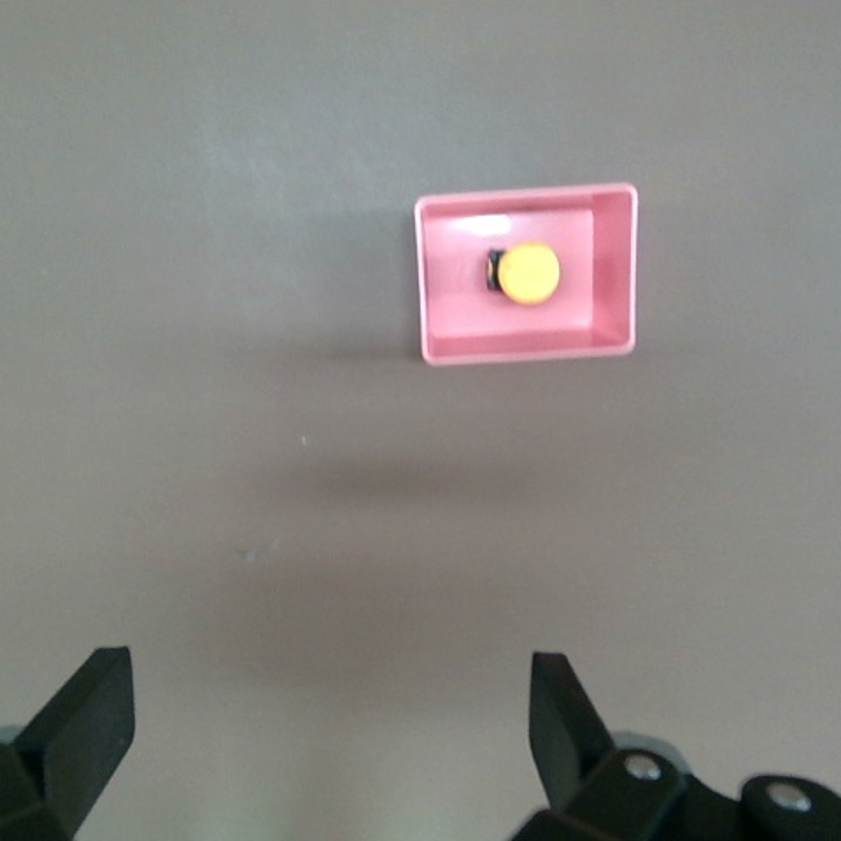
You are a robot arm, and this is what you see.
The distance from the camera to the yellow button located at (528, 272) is 44 cm.
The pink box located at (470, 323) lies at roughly 53 cm from the camera.
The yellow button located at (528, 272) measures 4 cm across.
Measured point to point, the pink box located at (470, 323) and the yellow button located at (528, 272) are 9 cm apart.
